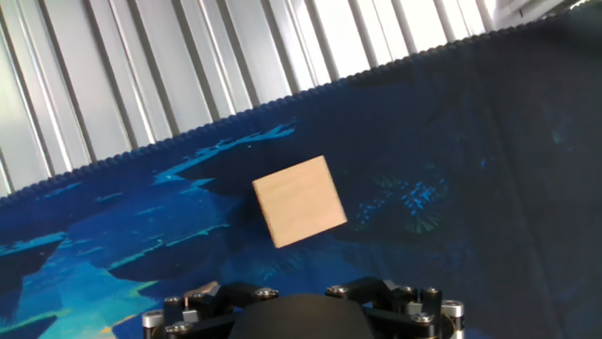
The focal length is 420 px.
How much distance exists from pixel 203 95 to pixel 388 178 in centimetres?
19.4

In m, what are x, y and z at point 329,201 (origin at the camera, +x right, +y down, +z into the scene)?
(0.021, 0.021, 0.349)

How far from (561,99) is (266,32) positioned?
29.8 centimetres

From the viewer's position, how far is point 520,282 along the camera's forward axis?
1.362 feet

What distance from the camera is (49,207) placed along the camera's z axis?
0.40 m

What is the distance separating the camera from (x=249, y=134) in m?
0.41

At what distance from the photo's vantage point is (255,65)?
410 millimetres

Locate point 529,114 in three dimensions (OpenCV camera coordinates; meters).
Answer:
(0.221, -0.060, 0.420)

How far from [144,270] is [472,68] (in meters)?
0.37

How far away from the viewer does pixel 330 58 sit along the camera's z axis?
1.356 ft

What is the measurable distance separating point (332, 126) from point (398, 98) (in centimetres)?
7.0

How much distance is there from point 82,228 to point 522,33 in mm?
464

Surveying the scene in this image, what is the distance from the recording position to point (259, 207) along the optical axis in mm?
405

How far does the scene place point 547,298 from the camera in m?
0.42

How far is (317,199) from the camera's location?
1.144 feet

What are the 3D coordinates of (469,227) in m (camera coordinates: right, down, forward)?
(0.160, 0.050, 0.414)

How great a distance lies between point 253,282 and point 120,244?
0.423ft

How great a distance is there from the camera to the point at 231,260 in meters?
0.40
